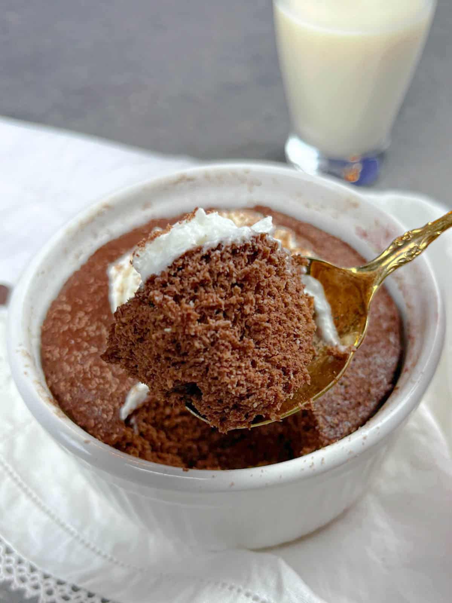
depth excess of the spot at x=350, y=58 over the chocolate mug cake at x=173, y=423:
74 millimeters
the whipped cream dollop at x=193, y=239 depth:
199 millimeters
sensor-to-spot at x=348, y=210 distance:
260 millimeters
